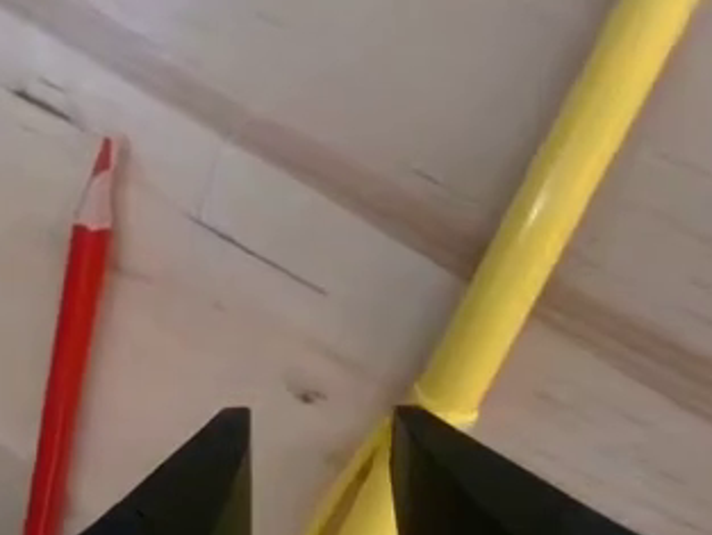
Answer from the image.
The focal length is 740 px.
In camera coordinates, the long thin red pencil located at (64, 376) has a depth of 143 mm.
In camera coordinates, the short yellow pen located at (517, 274) has a depth of 118 mm.
In camera coordinates, point (674, 169) has a depth of 116 mm.
In camera coordinates, point (617, 64) has a depth of 109 mm.
In camera coordinates, point (487, 497) has a depth of 76 mm.
In camera coordinates, point (383, 44) has a depth of 120 mm.
